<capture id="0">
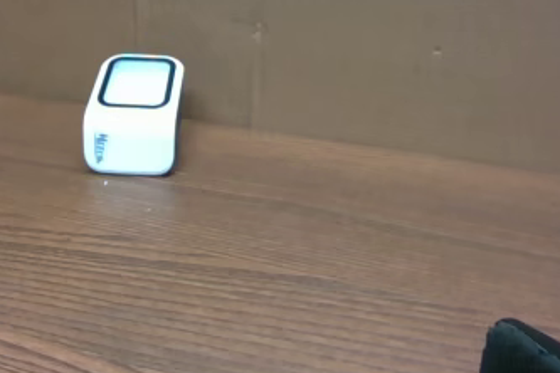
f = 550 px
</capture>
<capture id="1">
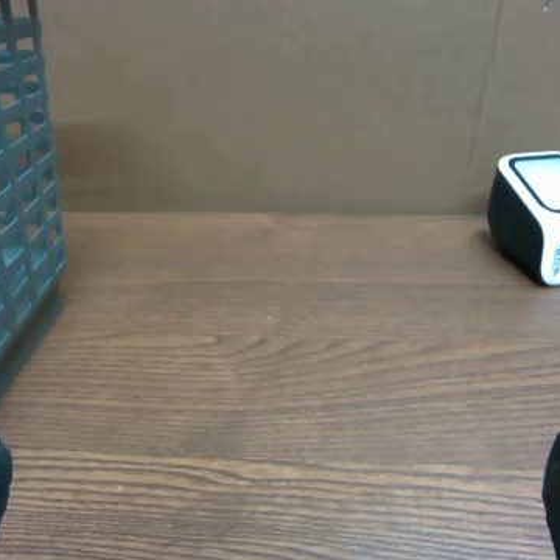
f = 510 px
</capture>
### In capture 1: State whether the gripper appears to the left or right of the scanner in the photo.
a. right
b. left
b

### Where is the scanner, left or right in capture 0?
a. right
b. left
b

